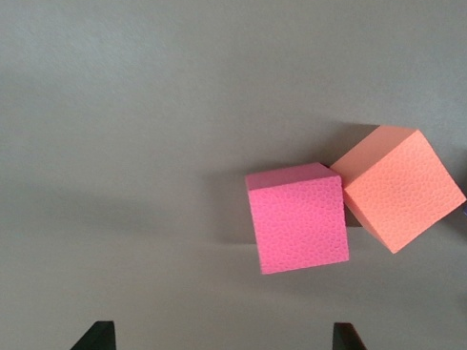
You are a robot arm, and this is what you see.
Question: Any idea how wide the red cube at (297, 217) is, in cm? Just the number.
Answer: 6.1

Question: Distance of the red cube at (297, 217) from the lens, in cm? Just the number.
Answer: 24.4

